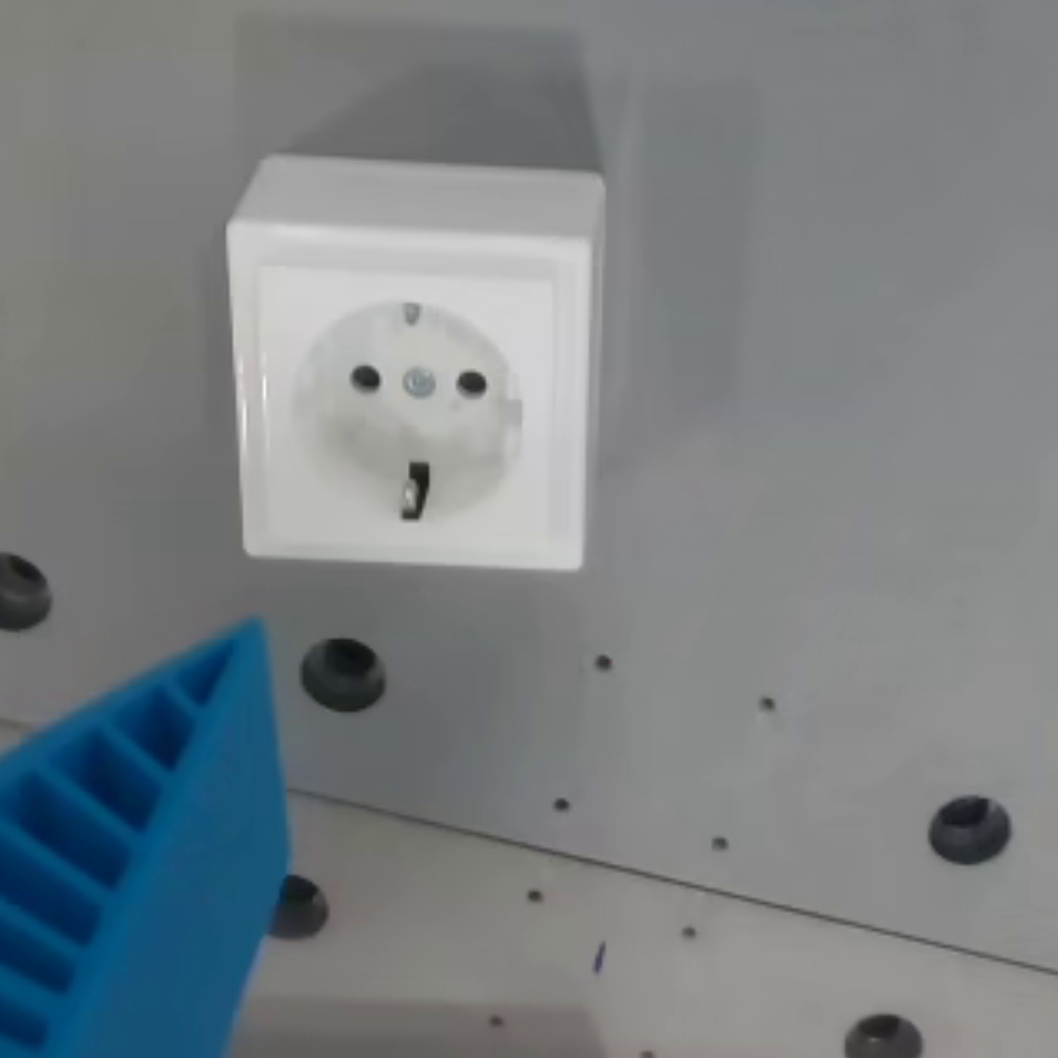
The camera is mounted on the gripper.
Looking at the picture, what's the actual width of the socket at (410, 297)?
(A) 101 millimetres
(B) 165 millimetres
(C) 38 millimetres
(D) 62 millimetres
(D) 62 millimetres
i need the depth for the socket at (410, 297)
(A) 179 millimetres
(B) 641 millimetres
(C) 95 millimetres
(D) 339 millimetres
(D) 339 millimetres
